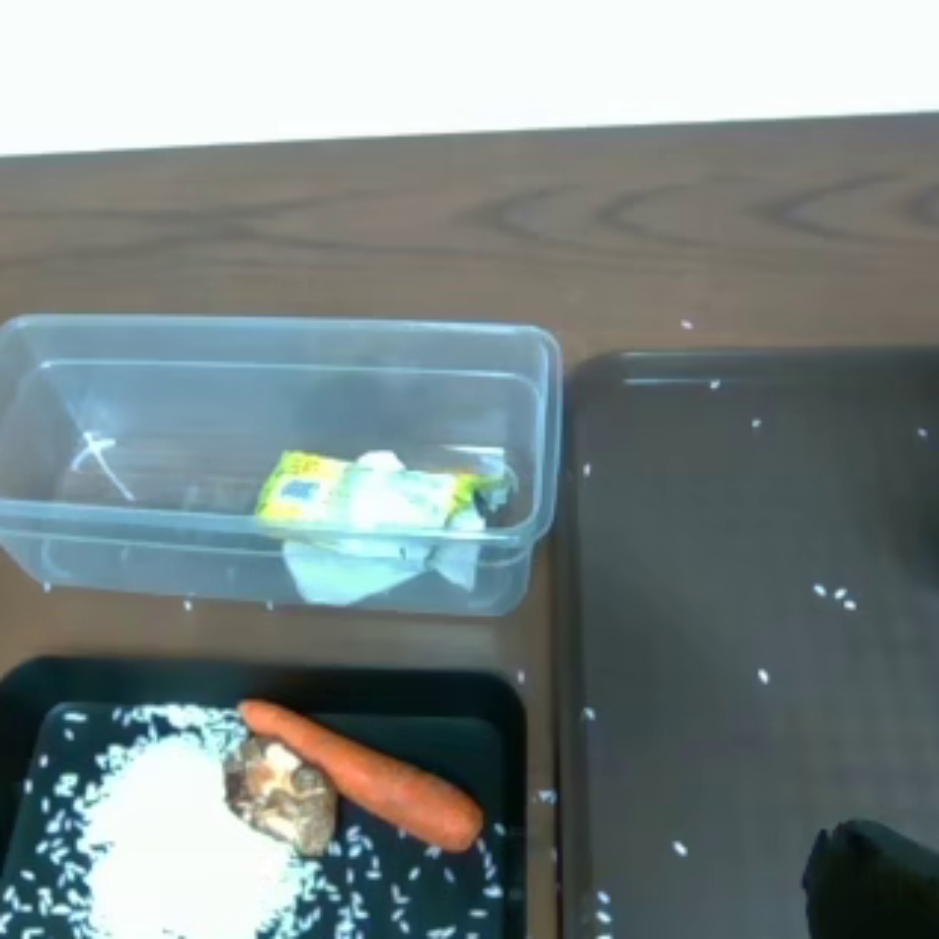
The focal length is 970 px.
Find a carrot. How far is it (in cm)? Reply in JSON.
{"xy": [392, 786], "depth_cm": 45.5}
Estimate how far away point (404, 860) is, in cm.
45.9
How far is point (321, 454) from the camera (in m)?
0.58
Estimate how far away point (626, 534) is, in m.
0.54
